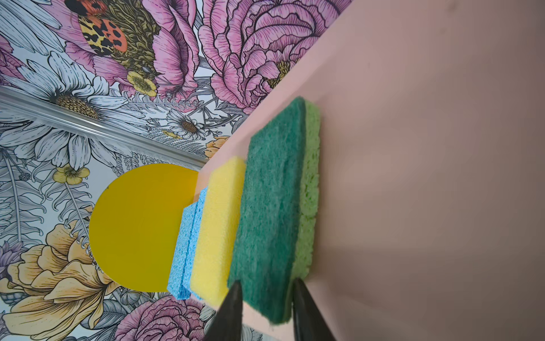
(1) The point at (367, 97) and the green sponge at pixel (271, 207): distance?
Options: 0.078 m | 0.042 m
Solution: 0.078 m
(2) Estimate the distance that separates the point at (174, 135) and the point at (399, 180).
Options: 0.332 m | 0.653 m
Solution: 0.653 m
(3) The point at (367, 97) — depth?
Options: 0.103 m | 0.193 m
Solution: 0.103 m
(4) Let me know how far beyond the point at (399, 180) the point at (180, 253) sits along the viewing direction.
Options: 0.374 m | 0.063 m | 0.207 m | 0.114 m
Solution: 0.207 m
(5) Estimate how far from the lens the green sponge at pixel (271, 207) is.
Options: 0.118 m | 0.081 m
Solution: 0.118 m
(6) how far the point at (180, 253) from the point at (308, 215)
Options: 0.101 m | 0.250 m | 0.159 m | 0.065 m
Solution: 0.250 m
(7) Tell me how far it is between the point at (181, 206) and the point at (376, 78).
Options: 0.153 m | 0.070 m | 0.032 m | 0.337 m
Solution: 0.337 m
(8) quick q: the point at (181, 206) farther from cam than the point at (174, 135)?
Options: No | Yes
Solution: No
